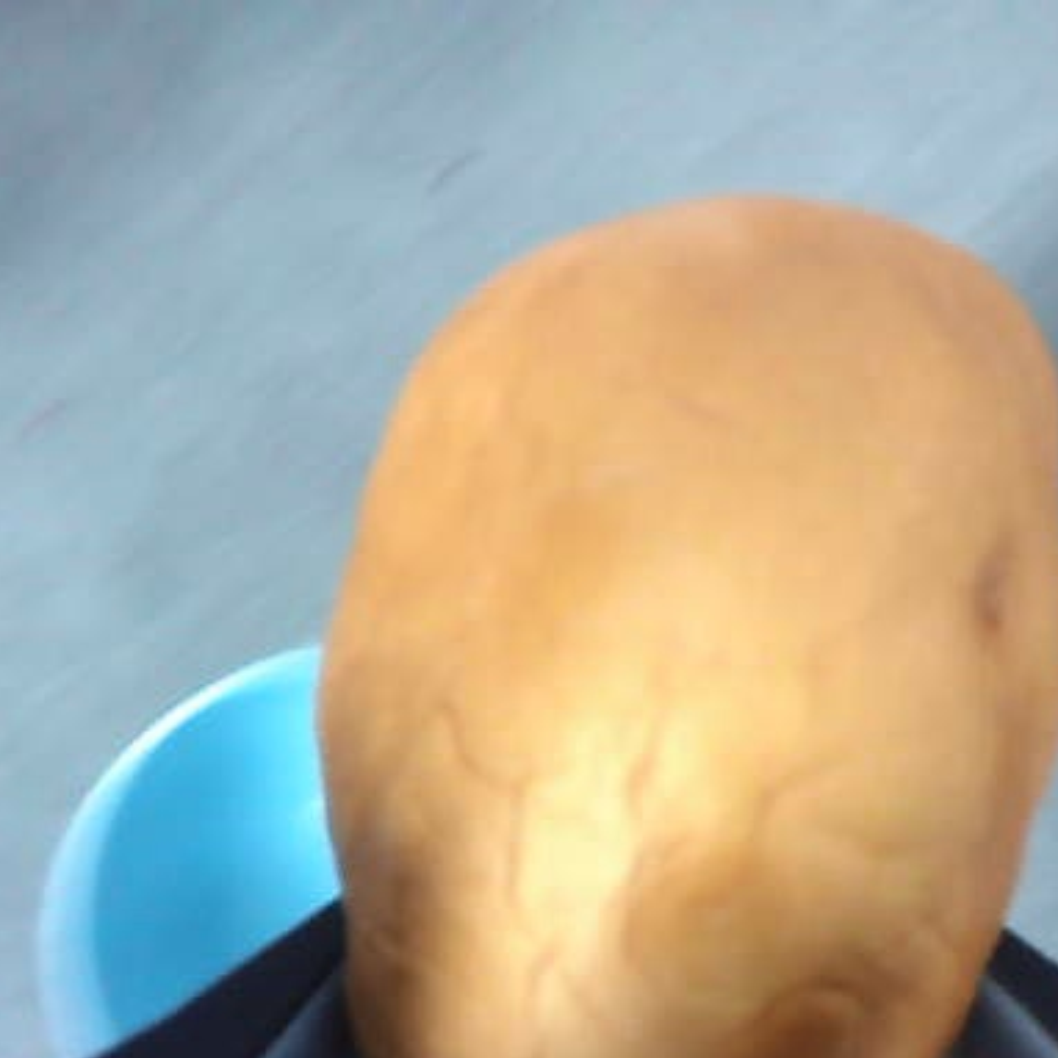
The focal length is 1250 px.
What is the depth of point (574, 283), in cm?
9.2
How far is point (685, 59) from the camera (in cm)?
27.9
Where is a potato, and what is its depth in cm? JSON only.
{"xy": [702, 649], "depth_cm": 8.2}
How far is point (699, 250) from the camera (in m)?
0.091
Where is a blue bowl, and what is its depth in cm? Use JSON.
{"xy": [195, 857], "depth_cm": 25.7}
